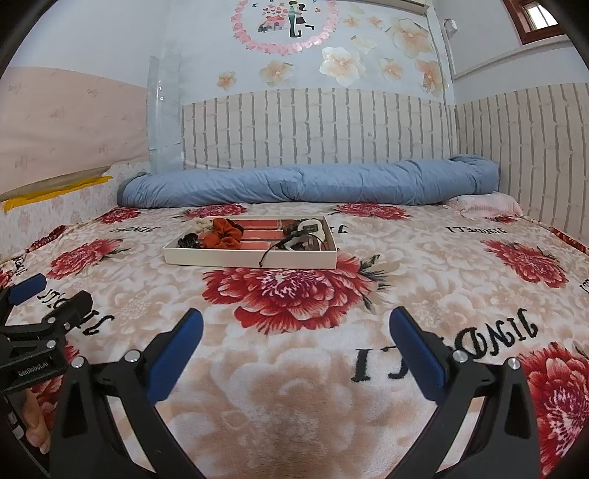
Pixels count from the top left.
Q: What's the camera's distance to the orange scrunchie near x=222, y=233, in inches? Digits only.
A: 17.8
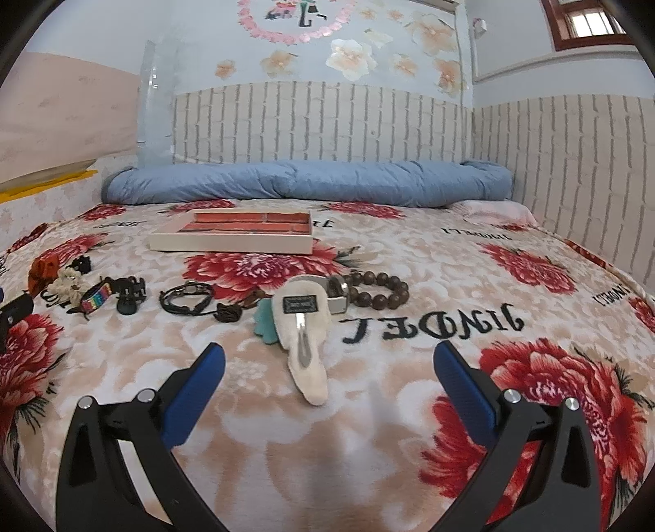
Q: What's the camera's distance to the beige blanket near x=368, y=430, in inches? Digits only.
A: 5.7
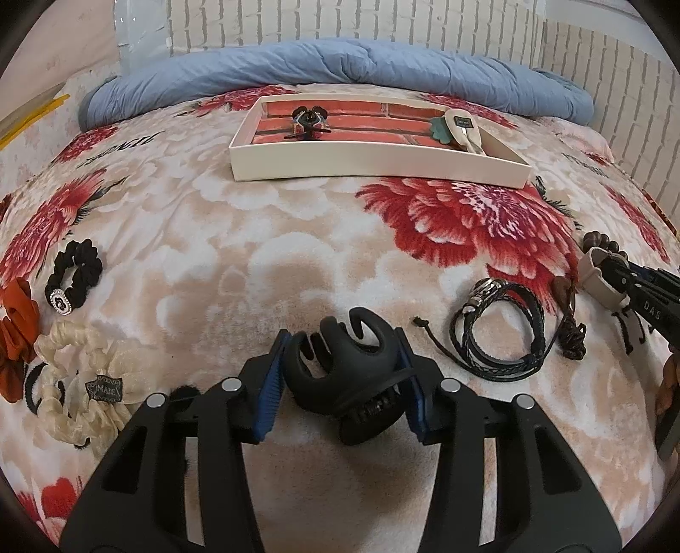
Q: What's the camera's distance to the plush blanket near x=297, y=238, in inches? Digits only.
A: 6.9
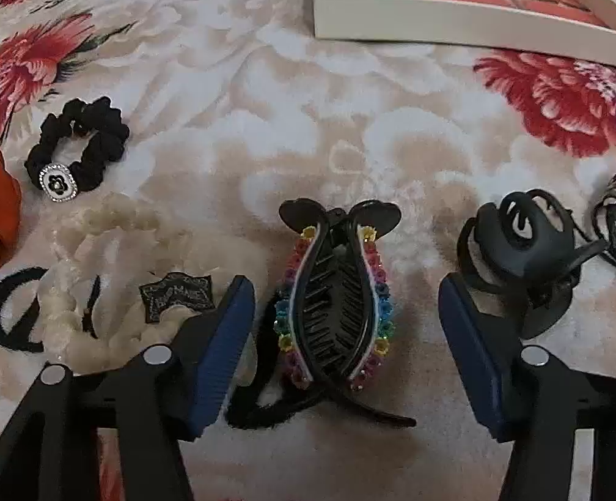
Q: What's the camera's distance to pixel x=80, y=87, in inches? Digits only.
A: 8.9
